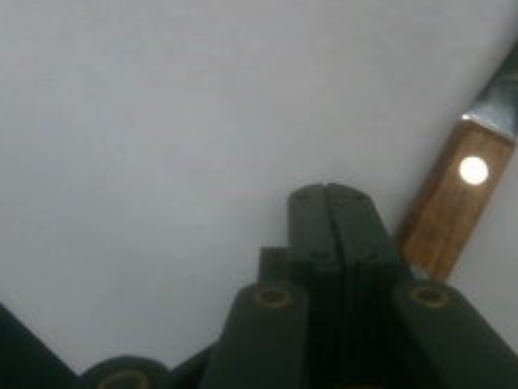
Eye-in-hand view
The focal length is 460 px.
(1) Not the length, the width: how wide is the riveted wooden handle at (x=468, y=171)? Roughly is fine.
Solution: 15 millimetres
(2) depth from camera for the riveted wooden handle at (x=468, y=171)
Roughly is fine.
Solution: 111 millimetres
